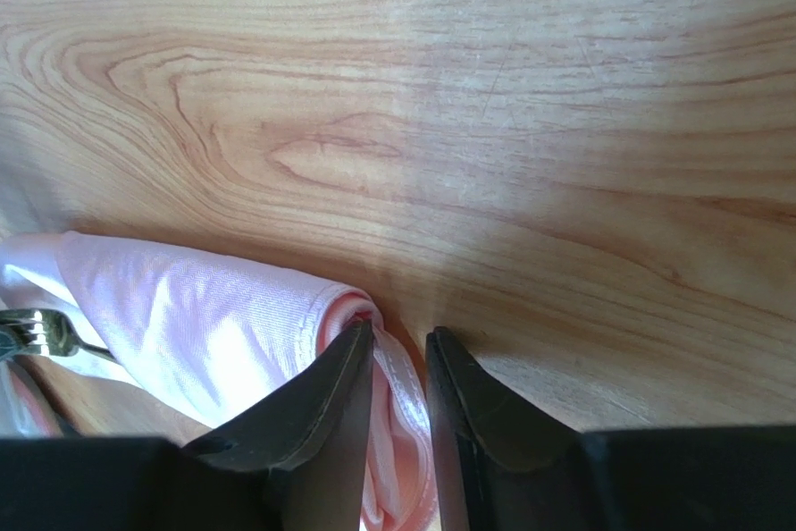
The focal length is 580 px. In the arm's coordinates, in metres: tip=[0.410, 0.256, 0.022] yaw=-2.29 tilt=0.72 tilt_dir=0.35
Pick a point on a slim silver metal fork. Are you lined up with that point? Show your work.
Slim silver metal fork: at (41, 324)
Going straight down, the gripper lands at: (418, 321)
Gap right in the image ≈ -0.206 m
Gap up in the image ≈ -0.076 m
Image right, in the arm's axes = (cos(yaw), sin(yaw)) = (cos(-2.29), sin(-2.29)) = (-0.659, -0.752)
Image up, in the arm's axes = (-sin(yaw), cos(yaw)) = (0.752, -0.659)
Move = gap right · image right + gap up · image up = -0.206 · (-0.659, -0.752) + (-0.076) · (0.752, -0.659) = (0.079, 0.205) m
Target = tip + move = (0.410, 0.256) + (0.079, 0.205) = (0.489, 0.461) m
Length of the move = √(0.079² + 0.205²) = 0.220 m
Lined up (within 0.02 m)? 0.220 ≥ 0.02, so no
